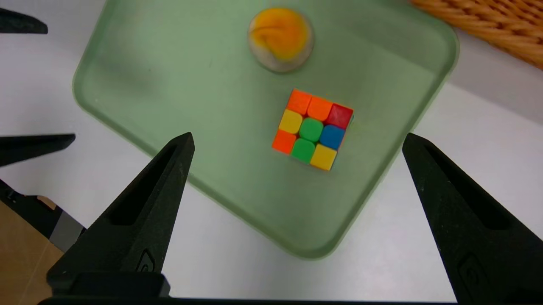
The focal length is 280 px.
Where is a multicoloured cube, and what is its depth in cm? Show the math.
Location: (312, 128)
Opposite edges: (300, 160), (324, 99)
Apparent size = √((324 - 300)² + (160 - 99)²) = 66 px
True size ≈ 5.6 cm
Depth = focal length × true size / apparent size = 280 × 5.6 / 66 = 23.8 cm
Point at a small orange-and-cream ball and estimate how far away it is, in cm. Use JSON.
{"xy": [279, 37], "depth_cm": 25.5}
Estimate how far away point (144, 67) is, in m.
0.336
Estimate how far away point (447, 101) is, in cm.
26.2
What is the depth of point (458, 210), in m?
0.081
